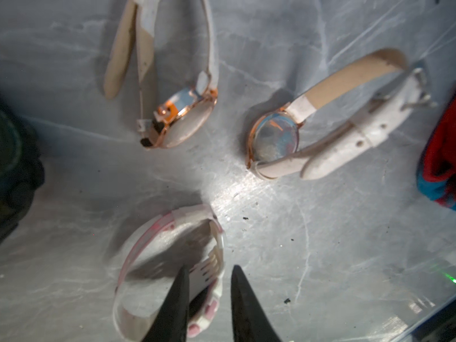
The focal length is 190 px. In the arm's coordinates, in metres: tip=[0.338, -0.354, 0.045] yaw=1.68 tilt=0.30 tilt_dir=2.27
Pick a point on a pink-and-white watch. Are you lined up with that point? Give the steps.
Pink-and-white watch: at (189, 213)
Spot straight below the gripper: (208, 265)
Gap right in the picture ~ -0.008 m
Gap up in the picture ~ 0.024 m
Picture right, in the arm's axes = (cos(yaw), sin(yaw)) = (cos(1.68), sin(1.68)) = (-0.109, 0.994)
Picture up, in the arm's axes = (-sin(yaw), cos(yaw)) = (-0.994, -0.109)
Move = gap right * picture right + gap up * picture up = -0.008 * (-0.109, 0.994) + 0.024 * (-0.994, -0.109) = (-0.023, -0.011) m
New position = tip + move = (0.338, -0.354) + (-0.023, -0.011) = (0.315, -0.365) m
Length of the move = sqrt((-0.023)**2 + (-0.011)**2) = 0.025 m
Lined up (within 0.02 m)? 0.025 >= 0.02, so no
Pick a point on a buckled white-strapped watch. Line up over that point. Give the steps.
Buckled white-strapped watch: at (274, 139)
Spot straight below the gripper: (208, 265)
Gap right in the picture ~ 0.038 m
Gap up in the picture ~ 0.059 m
Picture right, in the arm's axes = (cos(yaw), sin(yaw)) = (cos(1.68), sin(1.68)) = (-0.109, 0.994)
Picture up, in the arm's axes = (-sin(yaw), cos(yaw)) = (-0.994, -0.109)
Move = gap right * picture right + gap up * picture up = 0.038 * (-0.109, 0.994) + 0.059 * (-0.994, -0.109) = (-0.063, 0.031) m
New position = tip + move = (0.338, -0.354) + (-0.063, 0.031) = (0.275, -0.323) m
Length of the move = sqrt((-0.063)**2 + 0.031**2) = 0.070 m
Lined up before the move (within 0.02 m)? 0.070 >= 0.02, so no
